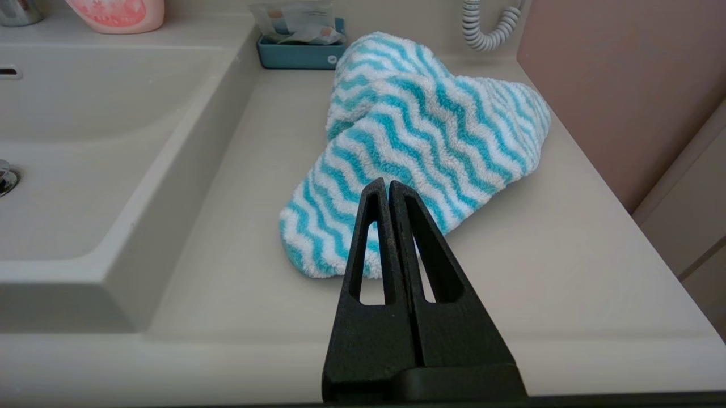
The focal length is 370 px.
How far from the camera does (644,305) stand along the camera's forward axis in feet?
0.819

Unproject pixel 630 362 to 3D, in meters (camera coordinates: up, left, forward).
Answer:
(-0.095, -0.159, 0.219)

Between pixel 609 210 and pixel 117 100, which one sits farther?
pixel 117 100

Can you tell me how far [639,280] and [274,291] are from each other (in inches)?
10.32

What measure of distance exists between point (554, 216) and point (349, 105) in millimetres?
192

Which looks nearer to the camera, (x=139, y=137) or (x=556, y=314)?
(x=556, y=314)

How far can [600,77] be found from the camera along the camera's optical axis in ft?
1.742

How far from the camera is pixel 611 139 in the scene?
1.968 ft

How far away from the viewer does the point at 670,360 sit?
0.721ft

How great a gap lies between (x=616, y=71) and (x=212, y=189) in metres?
0.562

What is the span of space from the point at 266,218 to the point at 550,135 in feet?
0.966

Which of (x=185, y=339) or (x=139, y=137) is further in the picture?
(x=139, y=137)

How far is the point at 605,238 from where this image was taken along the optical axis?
289 millimetres

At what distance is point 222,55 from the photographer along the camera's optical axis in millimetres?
402

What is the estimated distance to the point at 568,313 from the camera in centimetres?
24.6

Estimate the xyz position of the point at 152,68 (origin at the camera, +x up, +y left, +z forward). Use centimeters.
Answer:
(15.6, 24.1, 41.4)

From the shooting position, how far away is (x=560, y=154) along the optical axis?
0.359 meters
